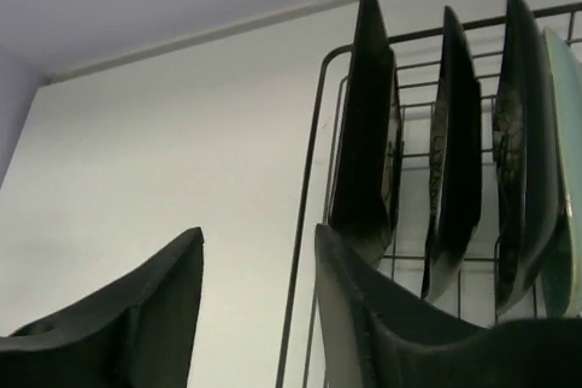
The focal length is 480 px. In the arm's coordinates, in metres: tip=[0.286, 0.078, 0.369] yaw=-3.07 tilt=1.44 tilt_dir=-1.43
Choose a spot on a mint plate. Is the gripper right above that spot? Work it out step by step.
Mint plate: at (581, 181)
Spot straight below the gripper: (452, 377)
Offset right in the image: about 0.116 m
Offset up in the image: about 0.073 m
Image right, in the arm's axes = (cos(yaw), sin(yaw)) = (cos(-3.07), sin(-3.07)) = (-0.997, -0.072)
Image up, in the arm's axes = (-sin(yaw), cos(yaw)) = (0.072, -0.997)
Move = offset right * image right + offset up * image up = 0.116 * (-0.997, -0.072) + 0.073 * (0.072, -0.997) = (-0.110, -0.081) m
Target = tip + move = (0.286, 0.078) + (-0.110, -0.081) = (0.176, -0.003) m
Distance to move = sqrt((-0.110)^2 + (-0.081)^2) = 0.137 m
Lined up (within 0.02 m)? 0.137 >= 0.02, so no
